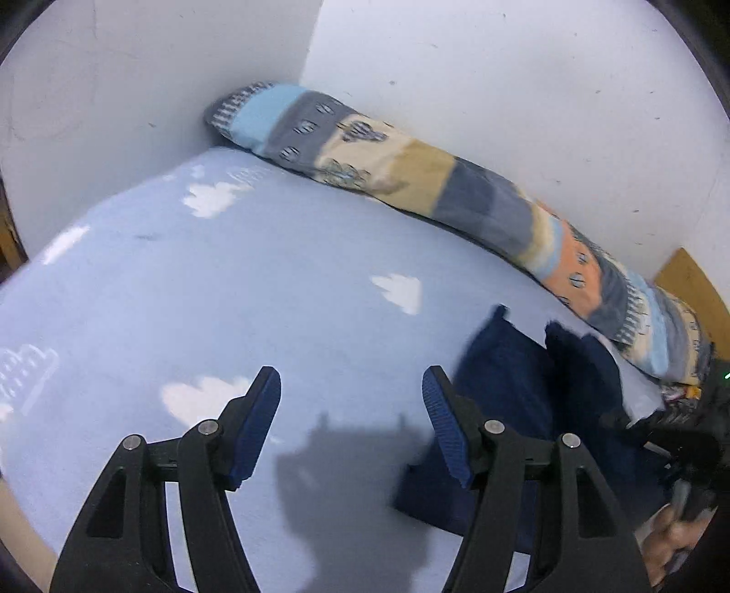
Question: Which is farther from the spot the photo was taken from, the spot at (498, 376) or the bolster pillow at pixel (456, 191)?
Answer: That's the bolster pillow at pixel (456, 191).

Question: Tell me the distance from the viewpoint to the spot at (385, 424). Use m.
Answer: It's roughly 0.249 meters from the lens.

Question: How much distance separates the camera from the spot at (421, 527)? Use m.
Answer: Its depth is about 0.181 meters.

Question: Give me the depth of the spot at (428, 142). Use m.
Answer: It's about 0.896 meters away.

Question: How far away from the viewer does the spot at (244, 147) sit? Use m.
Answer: Looks like 0.577 meters.

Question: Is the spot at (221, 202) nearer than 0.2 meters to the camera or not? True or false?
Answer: False.

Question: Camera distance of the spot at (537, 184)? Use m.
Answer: 0.835 meters from the camera.

